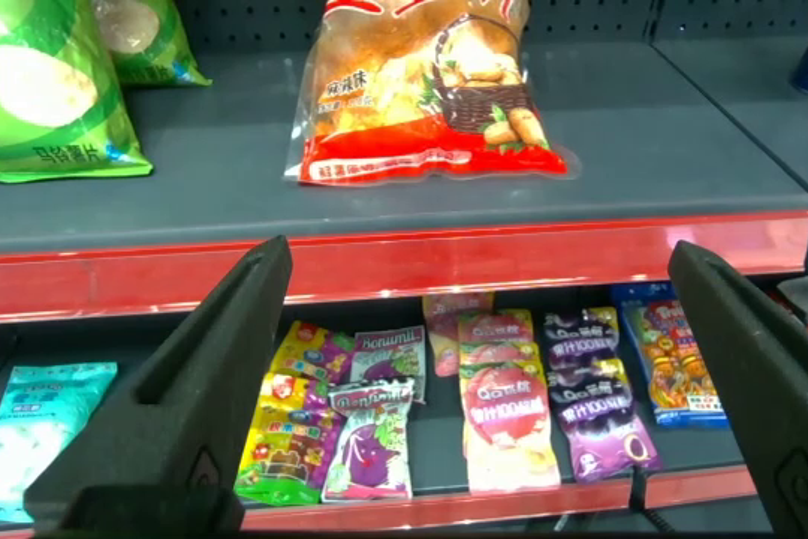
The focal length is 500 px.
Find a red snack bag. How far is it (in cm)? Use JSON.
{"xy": [415, 105], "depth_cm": 31.2}
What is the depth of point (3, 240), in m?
0.29
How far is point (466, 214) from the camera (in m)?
0.30
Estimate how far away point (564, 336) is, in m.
0.74
